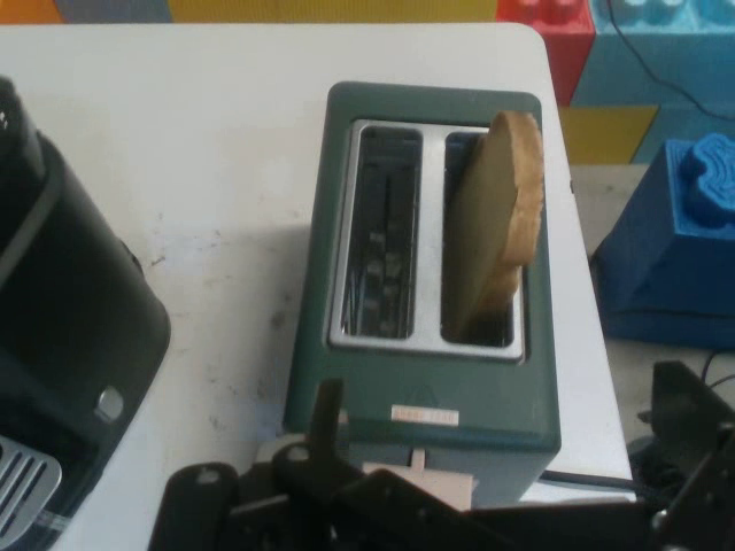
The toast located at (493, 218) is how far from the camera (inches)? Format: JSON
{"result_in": 13.5}
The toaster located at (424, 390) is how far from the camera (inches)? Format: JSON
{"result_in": 12.5}
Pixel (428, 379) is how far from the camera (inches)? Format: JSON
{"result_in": 12.6}
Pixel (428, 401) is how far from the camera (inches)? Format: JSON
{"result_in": 12.4}
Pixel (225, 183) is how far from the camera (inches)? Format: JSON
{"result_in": 22.5}
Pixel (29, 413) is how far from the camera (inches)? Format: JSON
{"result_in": 14.8}
